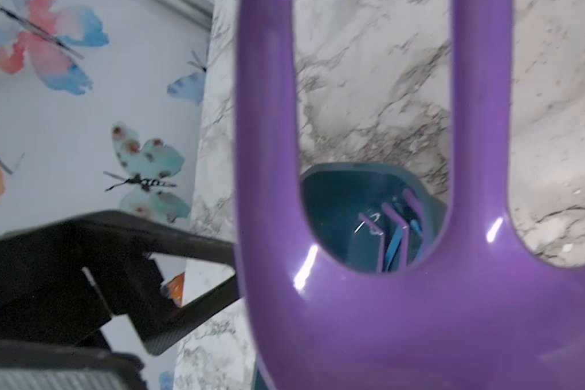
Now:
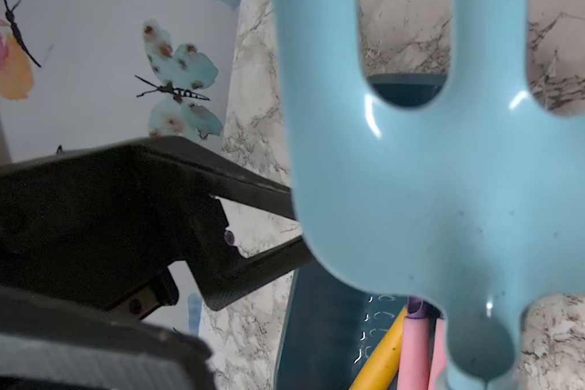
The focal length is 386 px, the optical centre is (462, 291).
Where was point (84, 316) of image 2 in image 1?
moved
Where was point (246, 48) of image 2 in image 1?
[209, 139]
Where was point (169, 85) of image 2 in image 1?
[137, 177]
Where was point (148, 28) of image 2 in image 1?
[116, 129]
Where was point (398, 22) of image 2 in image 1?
[342, 113]
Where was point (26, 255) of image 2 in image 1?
moved
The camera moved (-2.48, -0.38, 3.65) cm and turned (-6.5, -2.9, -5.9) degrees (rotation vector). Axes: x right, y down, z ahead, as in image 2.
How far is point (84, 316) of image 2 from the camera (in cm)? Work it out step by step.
In image 1: it moved, so can't triangulate
Estimated depth ≈ 6.1 cm
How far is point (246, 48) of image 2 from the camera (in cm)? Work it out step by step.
In image 1: (209, 139)
Lens distortion: small, but non-square pixels can throw off triangulation
Estimated depth ≈ 50.8 cm
